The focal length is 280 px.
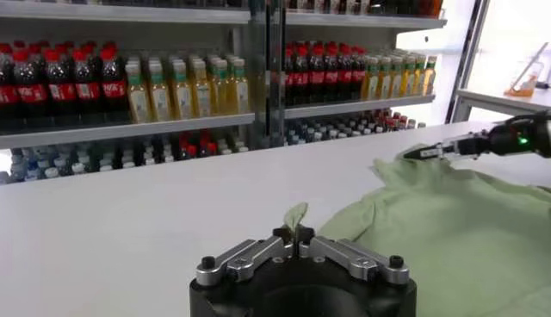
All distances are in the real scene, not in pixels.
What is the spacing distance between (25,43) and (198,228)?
1167 mm

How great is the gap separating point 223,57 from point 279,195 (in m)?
0.867

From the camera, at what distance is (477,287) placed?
274mm

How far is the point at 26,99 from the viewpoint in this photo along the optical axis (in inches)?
32.62

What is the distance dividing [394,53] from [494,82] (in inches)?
48.73

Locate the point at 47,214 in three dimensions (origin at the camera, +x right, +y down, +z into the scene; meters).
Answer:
(-0.307, 0.068, 0.379)

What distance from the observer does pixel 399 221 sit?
368 mm

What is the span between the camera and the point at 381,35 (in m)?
1.608

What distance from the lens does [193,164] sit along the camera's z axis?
52.5 centimetres

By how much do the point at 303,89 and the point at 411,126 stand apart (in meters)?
0.669

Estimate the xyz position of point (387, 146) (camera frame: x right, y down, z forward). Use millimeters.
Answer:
(246, -36, 623)

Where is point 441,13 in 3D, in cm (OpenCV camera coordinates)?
(79.6, -71.8, 135.2)

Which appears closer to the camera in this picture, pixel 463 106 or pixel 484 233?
pixel 484 233

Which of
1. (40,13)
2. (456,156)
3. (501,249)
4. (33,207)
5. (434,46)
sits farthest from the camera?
(434,46)

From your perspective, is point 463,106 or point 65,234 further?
point 463,106

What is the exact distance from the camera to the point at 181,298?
0.267m

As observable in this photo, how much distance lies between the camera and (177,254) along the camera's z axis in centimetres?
31.9

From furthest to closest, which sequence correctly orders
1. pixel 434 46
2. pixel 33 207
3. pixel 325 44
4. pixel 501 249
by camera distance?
pixel 434 46
pixel 325 44
pixel 33 207
pixel 501 249

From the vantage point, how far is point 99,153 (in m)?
1.089

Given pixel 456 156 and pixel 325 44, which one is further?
pixel 325 44

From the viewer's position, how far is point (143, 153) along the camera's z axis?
1127 millimetres

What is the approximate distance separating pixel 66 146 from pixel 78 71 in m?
0.345

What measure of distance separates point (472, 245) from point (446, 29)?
195.5 centimetres
